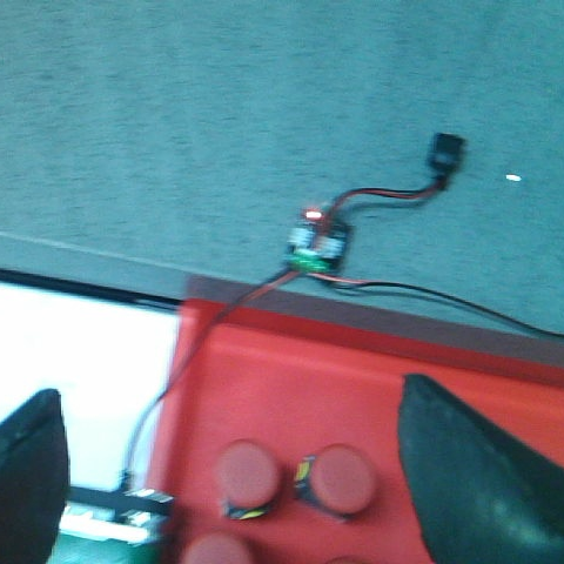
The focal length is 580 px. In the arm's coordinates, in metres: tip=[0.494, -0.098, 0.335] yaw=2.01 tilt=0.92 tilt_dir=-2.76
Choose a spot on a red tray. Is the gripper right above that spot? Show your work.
Red tray: at (289, 382)
Spot straight below the gripper: (212, 554)
Error right in the picture ~ 0.060 m
Error up in the picture ~ 0.123 m
Picture right, in the arm's axes = (cos(yaw), sin(yaw)) = (cos(2.01), sin(2.01)) = (-0.425, 0.905)
Picture up, in the arm's axes = (-sin(yaw), cos(yaw)) = (-0.905, -0.425)
Move = error right * picture right + error up * picture up = 0.060 * (-0.425, 0.905) + 0.123 * (-0.905, -0.425) = (-0.137, 0.002) m
New position = tip + move = (0.494, -0.098) + (-0.137, 0.002) = (0.357, -0.096) m
Length of the move = sqrt((-0.137)**2 + 0.002**2) = 0.137 m
Lined up (within 0.02 m)? 0.137 >= 0.02, so no
